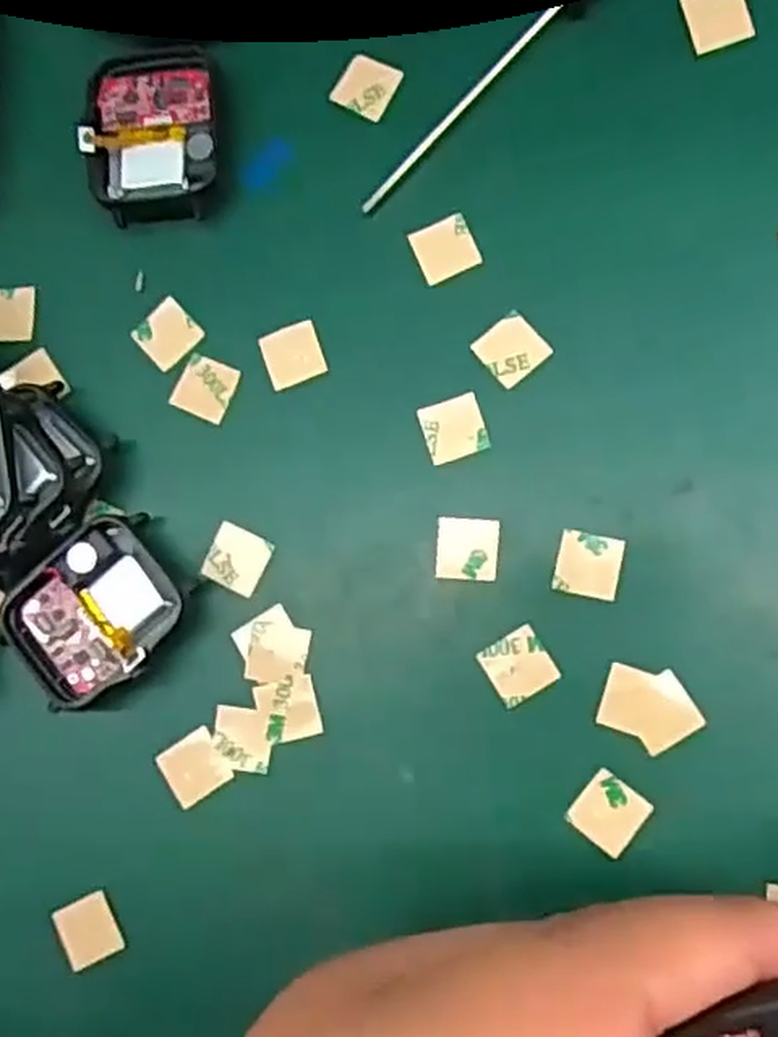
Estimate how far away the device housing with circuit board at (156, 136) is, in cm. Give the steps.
Edges: (148, 52), (147, 220)
Actual size ~ 4.5 cm
Apparent size = sqrt((148 - 147)**2 + (220 - 52)**2) = 168 px
Focal length ~ 930 px
Depth = focal length * actual size / apparent size = 930 * 4.5 / 168 = 24.9 cm
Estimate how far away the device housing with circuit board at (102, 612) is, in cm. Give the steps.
Edges: (28, 668), (160, 563)
Actual size ~ 4.3 cm
Apparent size = sqrt((160 - 28)**2 + (668 - 563)**2) = 169 px
Depth = focal length * actual size / apparent size = 930 * 4.3 / 169 = 23.7 cm
